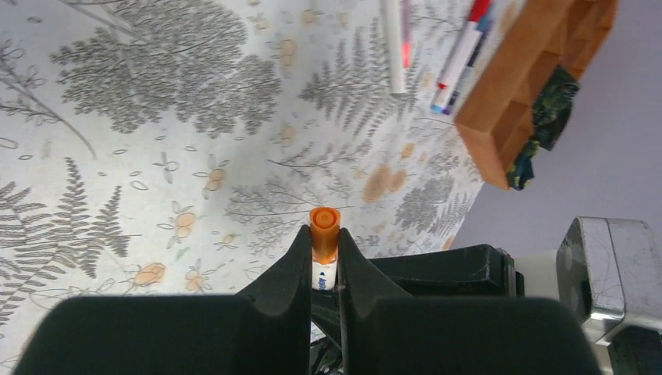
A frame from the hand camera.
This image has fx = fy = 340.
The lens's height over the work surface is 7.4 inches.
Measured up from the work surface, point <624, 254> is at 7.9 inches.
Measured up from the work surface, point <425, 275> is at 5.4 inches.
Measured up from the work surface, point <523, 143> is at 1.9 inches.
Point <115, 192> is 0.0 inches above the work surface.
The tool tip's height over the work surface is 4.3 inches.
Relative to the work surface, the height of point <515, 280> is 6.8 inches.
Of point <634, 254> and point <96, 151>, point <634, 254> is higher.
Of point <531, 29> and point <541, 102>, point <531, 29> is lower.
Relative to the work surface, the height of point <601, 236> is 7.5 inches.
